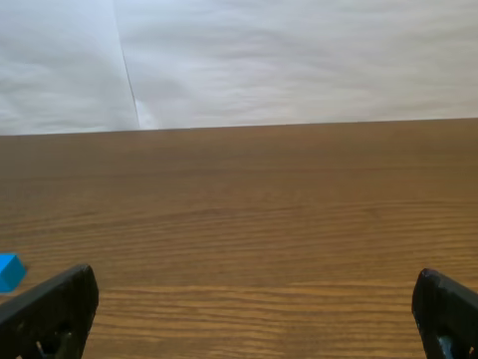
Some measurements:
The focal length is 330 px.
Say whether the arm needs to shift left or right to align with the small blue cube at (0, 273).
Left.
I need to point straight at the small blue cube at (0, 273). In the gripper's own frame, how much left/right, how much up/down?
Left by 9.5in, then down by 5.8in.
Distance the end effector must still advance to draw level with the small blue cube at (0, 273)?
About 6.0in.
